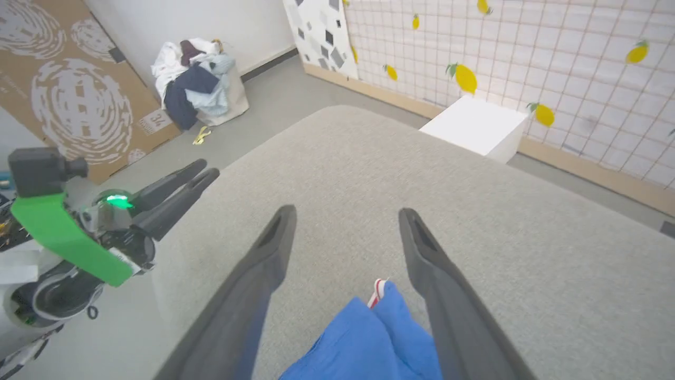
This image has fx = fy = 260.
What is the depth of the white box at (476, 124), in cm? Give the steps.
True span ≈ 24.6 cm
Opposite edges: (441, 112), (519, 140)
Span in pixels = sqrt((519 - 441)^2 + (140 - 112)^2) = 83 px
Distance = focal length * true span / span in pixels = 260 * 24.6 / 83 = 77.1 cm
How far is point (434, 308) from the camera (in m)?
0.077
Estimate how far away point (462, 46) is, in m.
0.801
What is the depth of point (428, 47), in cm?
89.8
